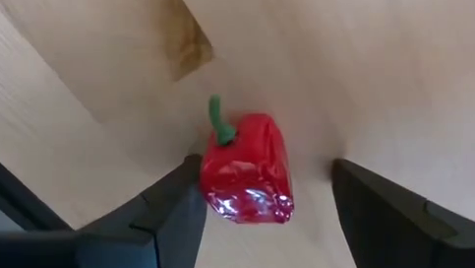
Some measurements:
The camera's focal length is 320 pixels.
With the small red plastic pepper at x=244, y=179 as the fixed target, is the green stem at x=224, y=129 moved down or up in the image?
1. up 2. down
2. down
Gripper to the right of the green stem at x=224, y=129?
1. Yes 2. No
1. Yes
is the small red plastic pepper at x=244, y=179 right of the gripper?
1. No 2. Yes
1. No
